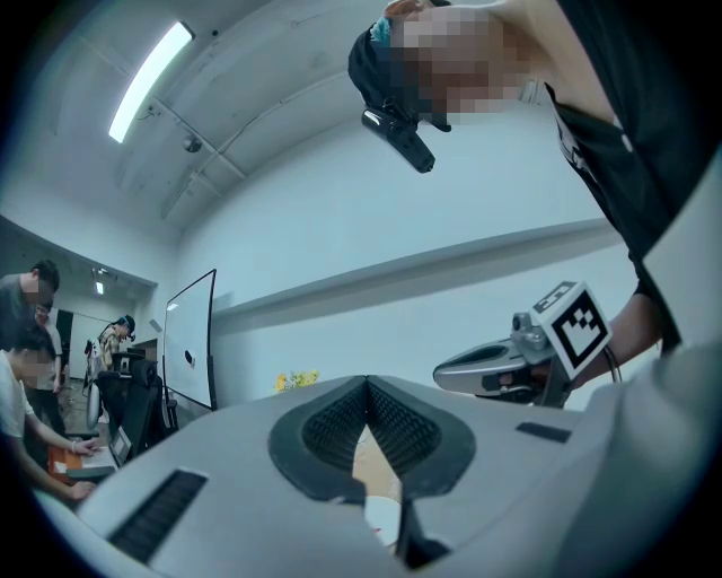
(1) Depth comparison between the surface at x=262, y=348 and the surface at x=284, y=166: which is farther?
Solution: surface at x=284, y=166
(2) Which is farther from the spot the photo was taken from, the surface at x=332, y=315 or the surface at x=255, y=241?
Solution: surface at x=255, y=241
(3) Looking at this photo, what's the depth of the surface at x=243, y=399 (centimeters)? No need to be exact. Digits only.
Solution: 104
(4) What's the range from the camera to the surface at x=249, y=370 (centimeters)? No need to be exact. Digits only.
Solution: 106
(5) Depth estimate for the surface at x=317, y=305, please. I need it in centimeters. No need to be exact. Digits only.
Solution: 98
